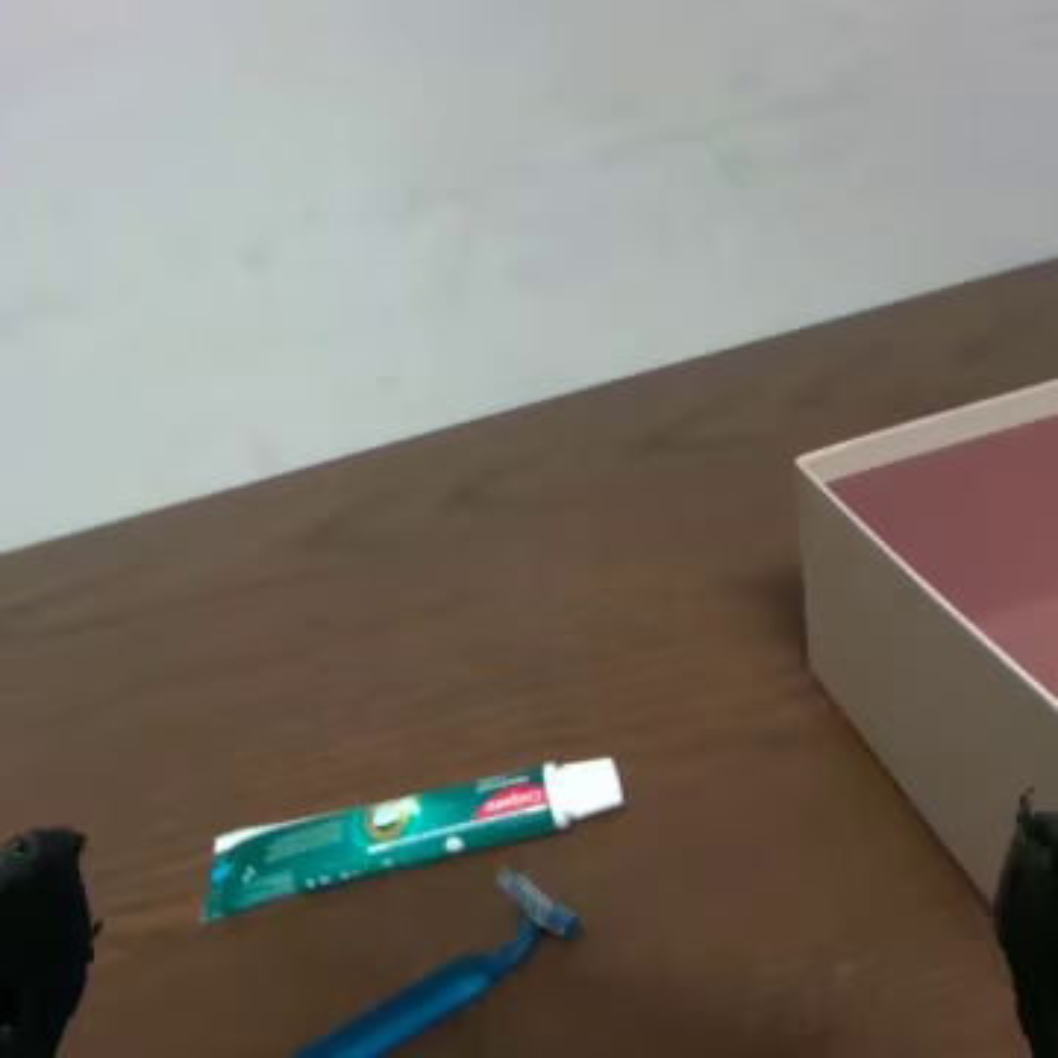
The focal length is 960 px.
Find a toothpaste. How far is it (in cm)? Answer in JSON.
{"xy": [312, 853], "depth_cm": 32.0}
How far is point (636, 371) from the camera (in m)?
0.633
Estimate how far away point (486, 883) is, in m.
0.308
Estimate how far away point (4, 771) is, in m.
0.408
